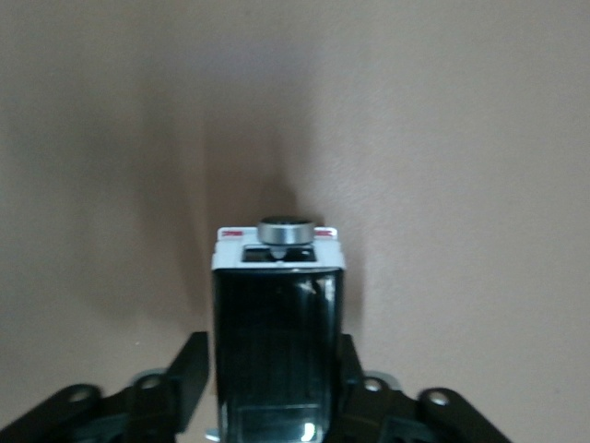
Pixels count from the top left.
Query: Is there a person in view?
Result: No, there isn't.
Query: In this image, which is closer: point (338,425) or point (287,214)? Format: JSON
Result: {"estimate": "point (338,425)"}
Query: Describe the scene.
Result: A glossy black, box-like object with a white end and a round silver piece on it sits between two black gripper fingers. Behind it is a plain beige-brown surface with soft shadows. The image is slightly blurry.
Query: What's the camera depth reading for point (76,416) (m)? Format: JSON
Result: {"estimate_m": 0.099}
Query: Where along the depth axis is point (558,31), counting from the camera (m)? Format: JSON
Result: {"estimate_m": 0.159}
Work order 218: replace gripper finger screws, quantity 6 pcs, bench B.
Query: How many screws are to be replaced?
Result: The work order calls for 6 pcs.
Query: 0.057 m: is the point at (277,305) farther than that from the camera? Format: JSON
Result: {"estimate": true}
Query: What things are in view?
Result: A black and white box-like object with a round silver piece, two black gripper fingers, and a plain beige-brown surface are in view.
